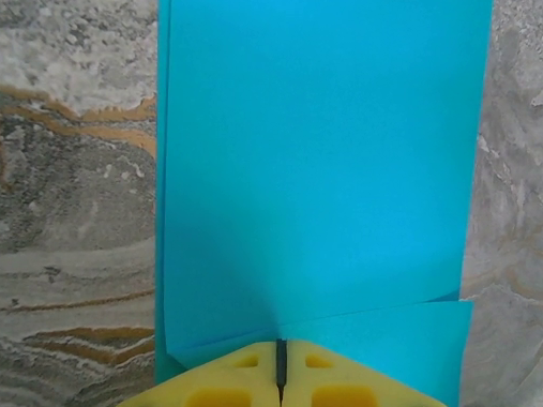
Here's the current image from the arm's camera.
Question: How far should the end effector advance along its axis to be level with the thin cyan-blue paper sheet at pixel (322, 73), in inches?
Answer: around 1.1 in

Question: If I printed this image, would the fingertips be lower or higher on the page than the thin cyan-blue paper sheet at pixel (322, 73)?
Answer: lower

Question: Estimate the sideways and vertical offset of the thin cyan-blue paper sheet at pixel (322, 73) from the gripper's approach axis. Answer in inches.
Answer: 0.4 in right and 2.3 in up

